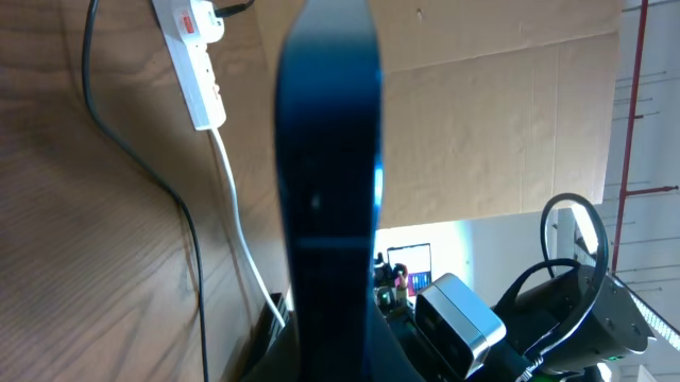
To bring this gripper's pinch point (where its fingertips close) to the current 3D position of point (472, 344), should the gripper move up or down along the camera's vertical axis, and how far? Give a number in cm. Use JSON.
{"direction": "down", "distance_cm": 3.8}

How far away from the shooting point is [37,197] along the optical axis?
0.229 metres

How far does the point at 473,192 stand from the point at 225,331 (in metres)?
0.702

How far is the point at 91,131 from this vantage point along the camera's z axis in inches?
11.02

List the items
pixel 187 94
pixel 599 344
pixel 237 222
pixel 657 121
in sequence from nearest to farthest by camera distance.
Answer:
pixel 599 344 → pixel 187 94 → pixel 237 222 → pixel 657 121

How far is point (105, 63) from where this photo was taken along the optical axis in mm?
305

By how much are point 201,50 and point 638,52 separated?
384.3cm

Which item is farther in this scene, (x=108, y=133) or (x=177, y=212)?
(x=177, y=212)

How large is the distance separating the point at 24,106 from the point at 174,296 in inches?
8.49

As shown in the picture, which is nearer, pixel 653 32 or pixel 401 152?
pixel 401 152

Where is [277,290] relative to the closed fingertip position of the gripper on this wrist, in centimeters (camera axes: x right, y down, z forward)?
(-12.9, 16.3, 59.0)

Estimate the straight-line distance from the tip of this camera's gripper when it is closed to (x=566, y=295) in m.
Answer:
0.201

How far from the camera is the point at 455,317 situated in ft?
0.559

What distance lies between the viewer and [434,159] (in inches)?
34.99

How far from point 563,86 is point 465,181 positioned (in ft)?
1.024

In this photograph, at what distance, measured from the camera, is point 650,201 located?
3379 mm

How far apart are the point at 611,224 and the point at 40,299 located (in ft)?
14.507

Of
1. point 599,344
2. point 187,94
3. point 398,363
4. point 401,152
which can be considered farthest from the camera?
point 401,152

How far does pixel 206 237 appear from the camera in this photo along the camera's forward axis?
0.440m

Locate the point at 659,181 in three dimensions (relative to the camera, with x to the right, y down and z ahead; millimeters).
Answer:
(3064, -91, 3310)

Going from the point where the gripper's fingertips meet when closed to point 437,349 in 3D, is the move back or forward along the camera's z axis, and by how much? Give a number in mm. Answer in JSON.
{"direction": "forward", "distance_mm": 96}

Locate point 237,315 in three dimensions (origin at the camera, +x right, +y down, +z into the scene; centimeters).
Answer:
(-15.2, 17.9, 49.6)

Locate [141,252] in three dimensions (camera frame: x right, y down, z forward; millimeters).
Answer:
(-188, 57, 320)

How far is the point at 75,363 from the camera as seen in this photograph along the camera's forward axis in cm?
24.0

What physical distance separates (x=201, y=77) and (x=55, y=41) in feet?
0.578

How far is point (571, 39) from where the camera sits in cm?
76.7

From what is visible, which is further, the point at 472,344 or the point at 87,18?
the point at 87,18
